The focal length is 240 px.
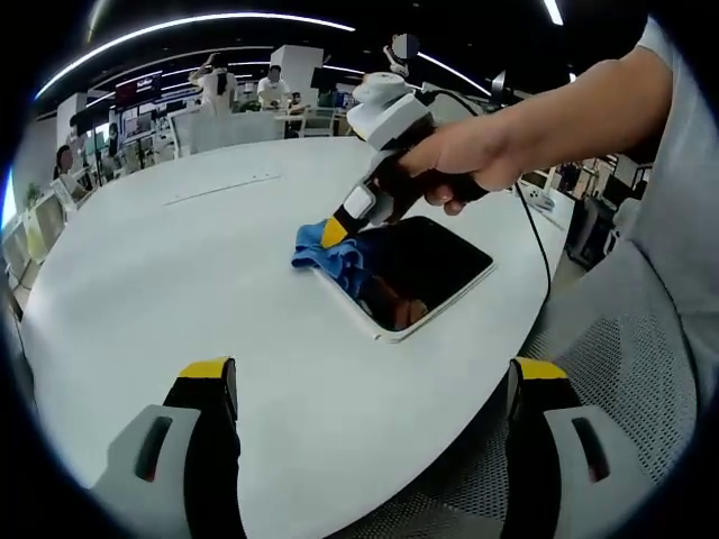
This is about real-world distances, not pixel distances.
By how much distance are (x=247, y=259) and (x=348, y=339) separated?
0.597 ft

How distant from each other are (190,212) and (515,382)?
575mm

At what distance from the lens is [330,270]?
26.3cm

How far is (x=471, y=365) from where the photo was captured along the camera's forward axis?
20.0 cm

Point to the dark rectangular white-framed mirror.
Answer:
(421, 270)

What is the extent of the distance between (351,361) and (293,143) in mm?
1145

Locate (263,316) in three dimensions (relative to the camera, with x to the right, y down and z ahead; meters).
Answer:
(-0.108, 0.051, 0.224)

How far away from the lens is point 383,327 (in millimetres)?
227

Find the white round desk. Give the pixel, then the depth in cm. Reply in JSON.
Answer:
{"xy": [202, 258], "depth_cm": 28.4}

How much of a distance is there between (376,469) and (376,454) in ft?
0.043

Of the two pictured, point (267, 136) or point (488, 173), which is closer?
point (488, 173)

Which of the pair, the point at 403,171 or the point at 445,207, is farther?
the point at 445,207

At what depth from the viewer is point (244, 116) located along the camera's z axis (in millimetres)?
953

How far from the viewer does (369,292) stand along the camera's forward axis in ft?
0.866

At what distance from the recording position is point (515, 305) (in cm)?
27.2

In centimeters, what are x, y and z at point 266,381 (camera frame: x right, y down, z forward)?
(-8.5, 9.6, 17.0)

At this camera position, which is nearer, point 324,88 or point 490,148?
point 490,148

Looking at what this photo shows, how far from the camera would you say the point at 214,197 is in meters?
0.468

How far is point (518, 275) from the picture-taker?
0.330 metres
